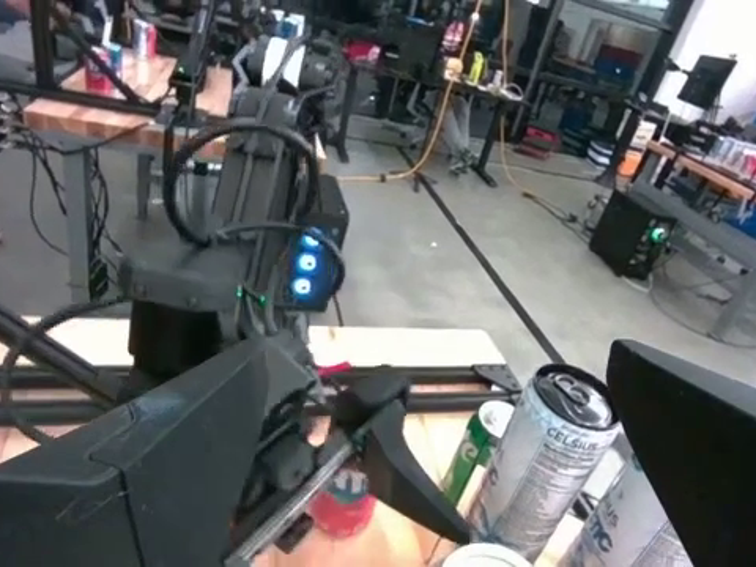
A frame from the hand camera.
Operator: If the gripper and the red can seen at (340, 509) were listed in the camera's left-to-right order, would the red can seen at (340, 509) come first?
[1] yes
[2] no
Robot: 1
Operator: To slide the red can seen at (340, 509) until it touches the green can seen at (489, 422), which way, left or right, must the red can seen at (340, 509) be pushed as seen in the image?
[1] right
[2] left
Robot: 1
